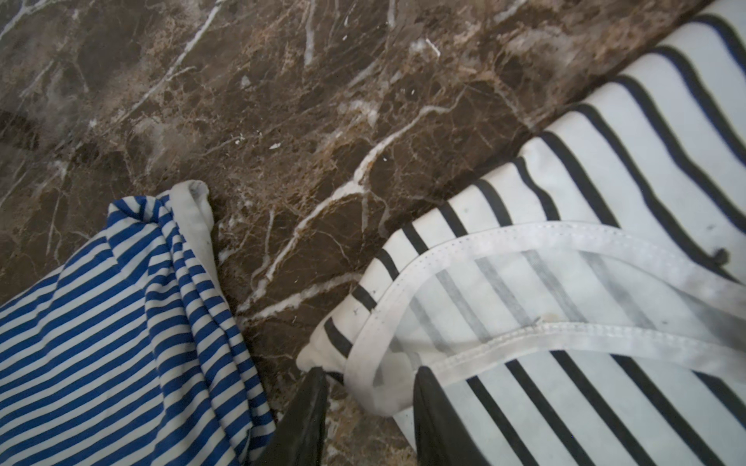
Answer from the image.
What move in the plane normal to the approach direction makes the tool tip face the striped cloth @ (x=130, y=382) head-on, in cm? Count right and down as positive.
-13.2, 4.7
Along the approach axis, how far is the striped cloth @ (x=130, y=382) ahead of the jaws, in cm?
3.1
